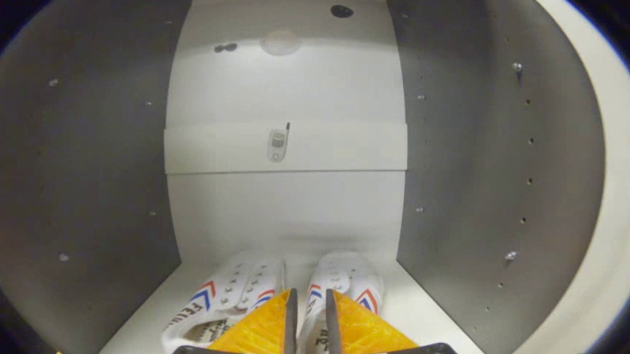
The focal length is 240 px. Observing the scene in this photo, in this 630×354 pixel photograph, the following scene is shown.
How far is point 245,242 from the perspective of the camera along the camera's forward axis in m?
0.310

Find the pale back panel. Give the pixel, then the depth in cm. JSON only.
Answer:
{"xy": [287, 92], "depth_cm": 29.8}

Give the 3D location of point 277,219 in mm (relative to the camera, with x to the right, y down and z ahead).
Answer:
(-49, 63, 310)

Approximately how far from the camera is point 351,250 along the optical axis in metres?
0.322

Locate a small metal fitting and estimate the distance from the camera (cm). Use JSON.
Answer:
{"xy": [277, 143], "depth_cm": 30.1}

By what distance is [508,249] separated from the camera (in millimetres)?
123

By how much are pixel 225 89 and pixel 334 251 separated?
29.9cm

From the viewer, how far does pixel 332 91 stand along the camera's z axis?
303 millimetres

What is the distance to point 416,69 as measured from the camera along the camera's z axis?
0.263 meters

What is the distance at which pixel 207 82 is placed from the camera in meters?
0.287

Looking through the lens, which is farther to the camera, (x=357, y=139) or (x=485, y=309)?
(x=357, y=139)

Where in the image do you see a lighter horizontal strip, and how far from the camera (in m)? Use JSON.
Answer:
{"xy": [339, 147], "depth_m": 0.308}

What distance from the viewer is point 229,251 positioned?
0.310 metres

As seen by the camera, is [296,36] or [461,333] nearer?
[461,333]

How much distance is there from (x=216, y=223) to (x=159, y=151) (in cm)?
13.9

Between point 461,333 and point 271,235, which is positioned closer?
point 461,333

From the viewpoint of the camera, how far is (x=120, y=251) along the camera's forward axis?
174mm

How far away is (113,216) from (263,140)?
0.208m

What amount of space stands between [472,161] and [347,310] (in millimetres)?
169

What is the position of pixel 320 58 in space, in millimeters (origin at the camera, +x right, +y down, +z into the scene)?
(7, -191, 299)
